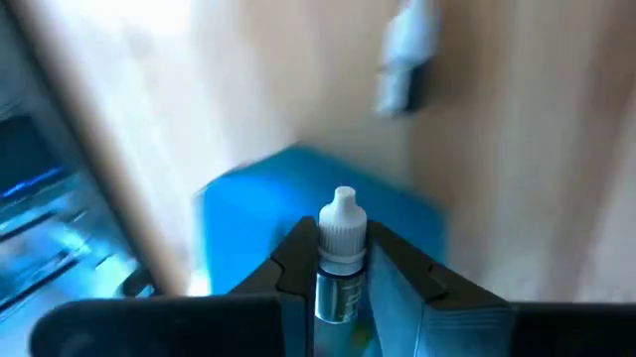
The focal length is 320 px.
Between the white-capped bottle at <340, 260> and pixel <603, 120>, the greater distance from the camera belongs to pixel <603, 120>.
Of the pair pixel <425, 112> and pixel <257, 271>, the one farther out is pixel <425, 112>.
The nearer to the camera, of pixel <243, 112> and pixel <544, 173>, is pixel <544, 173>.
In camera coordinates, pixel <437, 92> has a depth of 0.15 metres.
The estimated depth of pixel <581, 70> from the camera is 0.12 metres.
